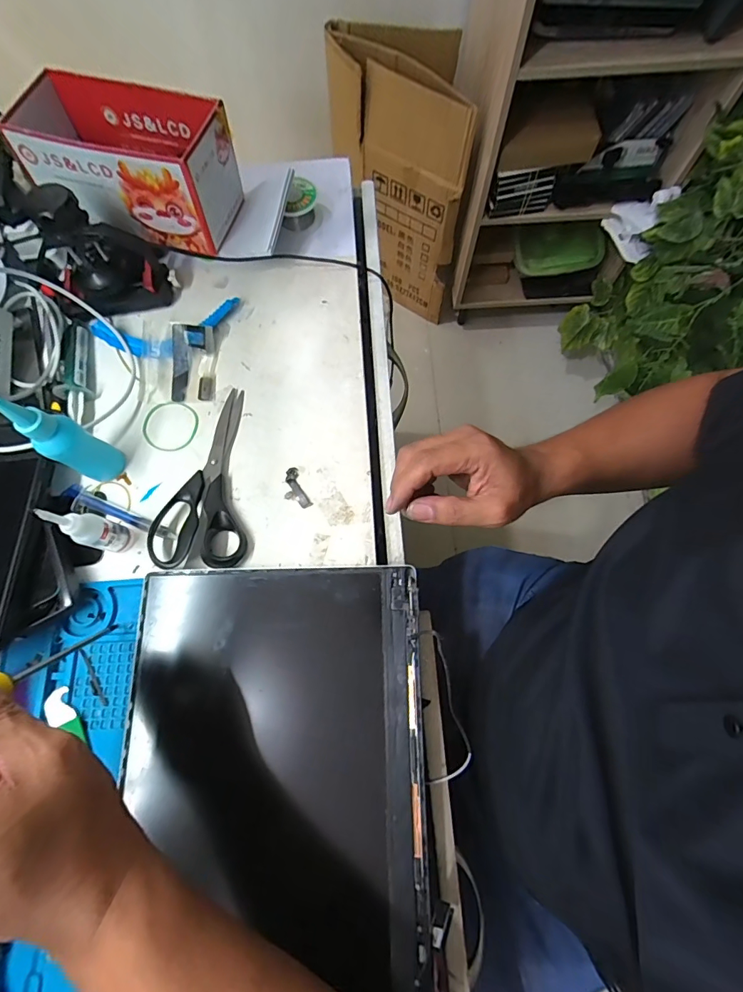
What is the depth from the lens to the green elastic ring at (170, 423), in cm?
42.1
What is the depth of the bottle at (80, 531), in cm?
34.4
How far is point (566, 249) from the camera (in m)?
1.031
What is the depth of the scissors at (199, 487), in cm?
39.7
